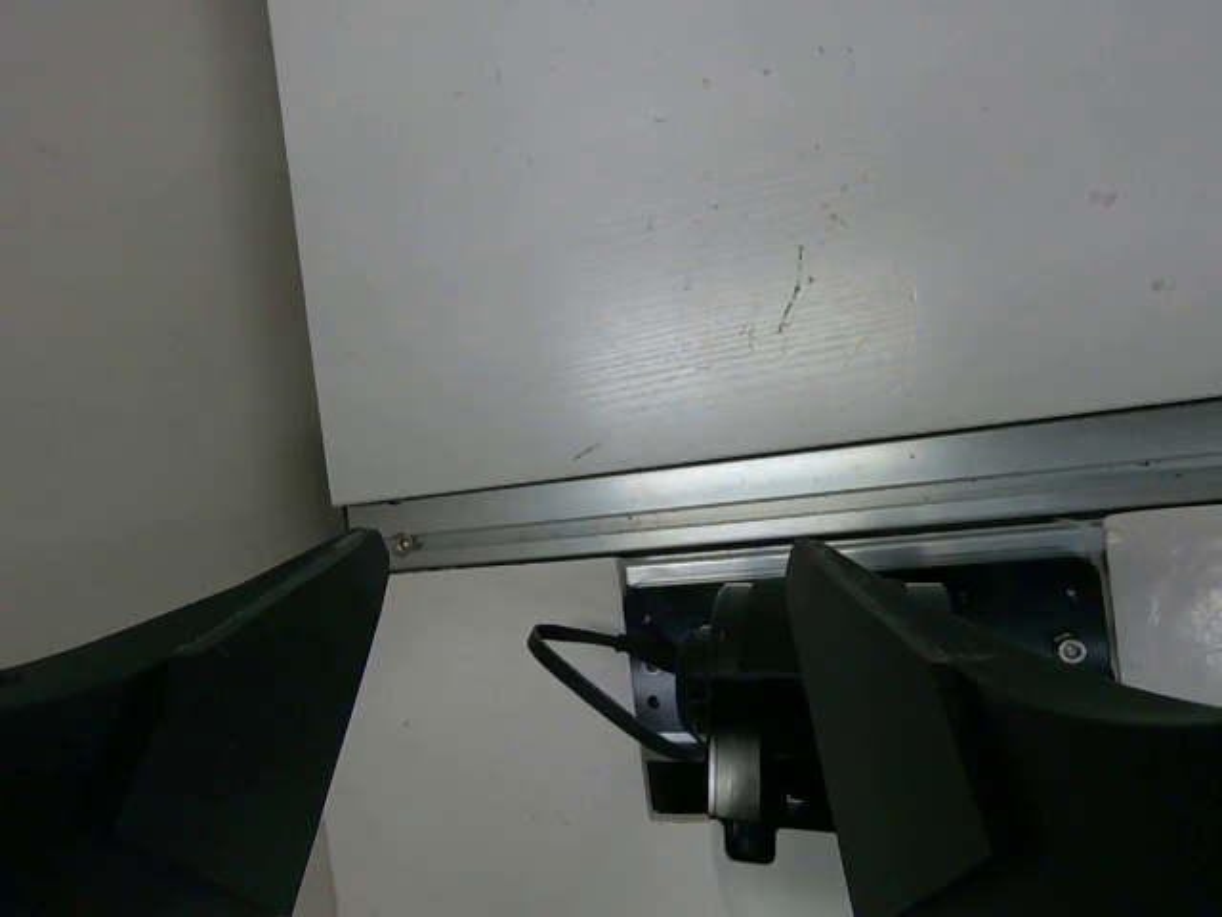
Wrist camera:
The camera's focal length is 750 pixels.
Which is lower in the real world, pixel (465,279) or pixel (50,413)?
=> pixel (465,279)
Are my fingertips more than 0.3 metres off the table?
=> no
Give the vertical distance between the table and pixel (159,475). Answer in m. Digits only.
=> 0.083
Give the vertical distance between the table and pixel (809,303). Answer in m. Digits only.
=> 0.000
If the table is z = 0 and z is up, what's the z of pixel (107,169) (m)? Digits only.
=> 0.092
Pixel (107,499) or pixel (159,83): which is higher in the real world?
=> pixel (107,499)
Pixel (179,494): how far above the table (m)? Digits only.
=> 0.074
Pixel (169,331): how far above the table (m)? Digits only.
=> 0.070
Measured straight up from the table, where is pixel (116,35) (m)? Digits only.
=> 0.078
